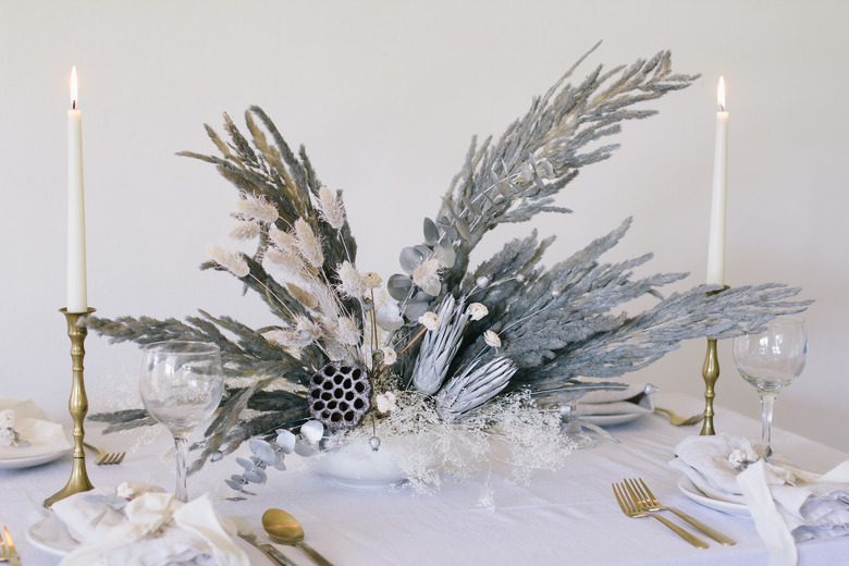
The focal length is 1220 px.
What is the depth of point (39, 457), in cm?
146.8
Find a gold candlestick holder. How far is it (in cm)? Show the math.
Position in the image: (75, 408)
Edges: (73, 493), (80, 312)
Apparent span = √((80 − 73)² + (493 − 312)²) = 181 px
Actual span ≈ 20.3 cm
Depth = focal length × actual span / apparent span = 1220 × 20.3 / 181 = 136.8 cm
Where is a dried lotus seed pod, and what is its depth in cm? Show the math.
Position in the image: (340, 395)
Edges: (333, 429), (345, 365)
Apparent span = √((345 − 333)² + (429 − 365)²) = 65 px
Actual span ≈ 7.4 cm
Depth = focal length × actual span / apparent span = 1220 × 7.4 / 65 = 138.9 cm
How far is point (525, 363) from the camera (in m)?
1.451
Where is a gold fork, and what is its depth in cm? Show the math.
Position in the image: (655, 505)
Edges: (625, 481), (731, 544)
Apparent span = √((731 − 625)² + (544 − 481)²) = 123 px
Actual span ≈ 14.2 cm
Depth = focal length × actual span / apparent span = 1220 × 14.2 / 123 = 140.8 cm
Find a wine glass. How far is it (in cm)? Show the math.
Position in the image: (181, 391)
Edges: (181, 341), (181, 500)
Apparent span = 500 − 341 = 159 px
Actual span ≈ 16.5 cm
Depth = focal length × actual span / apparent span = 1220 × 16.5 / 159 = 126.6 cm
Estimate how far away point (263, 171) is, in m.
1.477
